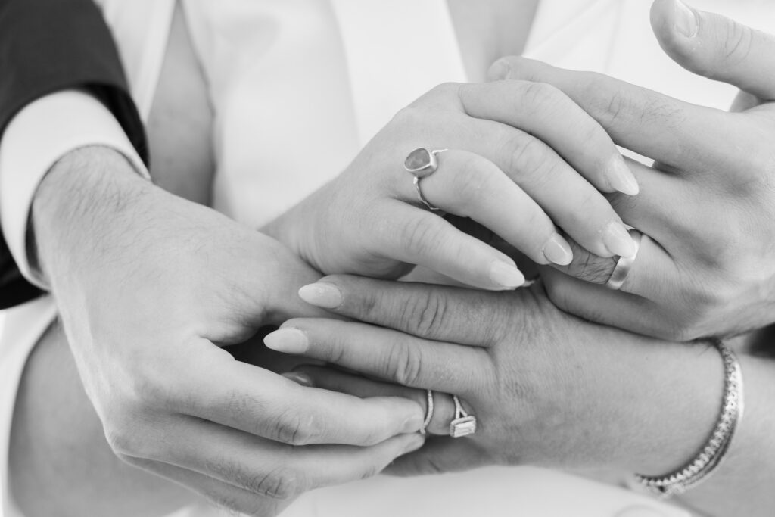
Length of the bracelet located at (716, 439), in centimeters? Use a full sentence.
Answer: The longest measurement of the bracelet located at (716, 439) is around 6.0 centimeters.
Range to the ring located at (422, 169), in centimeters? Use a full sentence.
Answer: From the lens, the ring located at (422, 169) is about 37.6 centimeters away.
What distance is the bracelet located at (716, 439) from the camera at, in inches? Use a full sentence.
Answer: From the lens, the bracelet located at (716, 439) is about 16.5 inches away.
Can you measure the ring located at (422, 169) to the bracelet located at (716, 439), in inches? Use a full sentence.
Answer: The ring located at (422, 169) and the bracelet located at (716, 439) sit about 6.3 inches from each other.
